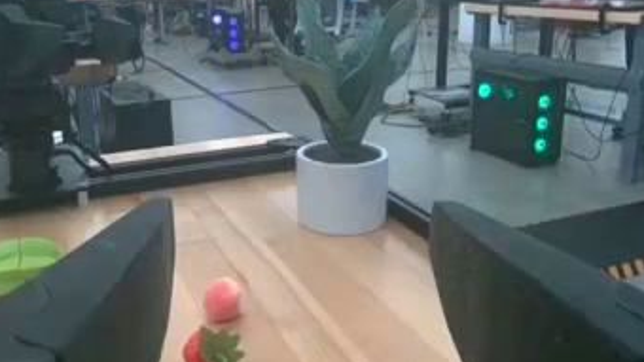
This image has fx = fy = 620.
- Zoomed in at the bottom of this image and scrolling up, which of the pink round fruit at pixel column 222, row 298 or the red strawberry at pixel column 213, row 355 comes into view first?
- the red strawberry
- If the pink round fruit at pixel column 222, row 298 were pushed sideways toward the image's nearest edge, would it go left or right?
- left
